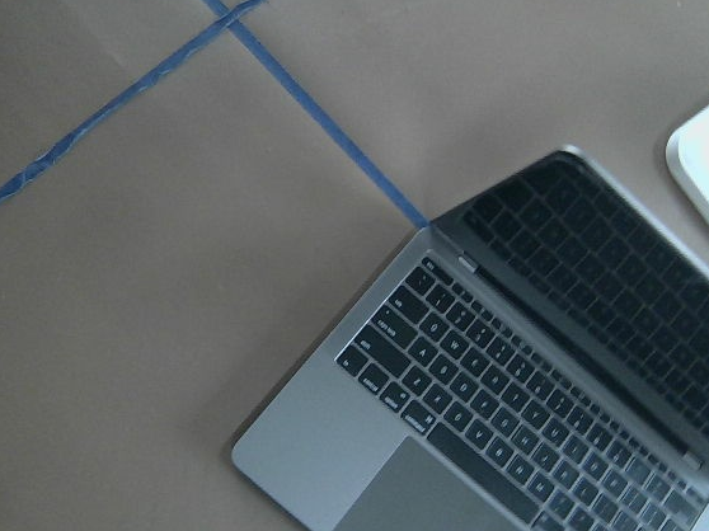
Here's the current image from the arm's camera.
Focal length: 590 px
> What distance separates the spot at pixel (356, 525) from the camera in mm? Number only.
390
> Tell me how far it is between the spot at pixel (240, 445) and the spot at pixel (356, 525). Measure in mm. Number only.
94
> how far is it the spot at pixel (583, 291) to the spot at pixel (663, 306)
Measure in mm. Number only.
51
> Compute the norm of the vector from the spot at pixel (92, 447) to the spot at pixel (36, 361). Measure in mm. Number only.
66
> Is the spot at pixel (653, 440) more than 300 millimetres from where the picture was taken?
Yes
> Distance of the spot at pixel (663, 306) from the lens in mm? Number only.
303
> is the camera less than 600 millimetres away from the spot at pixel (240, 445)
Yes
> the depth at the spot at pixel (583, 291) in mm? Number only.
348
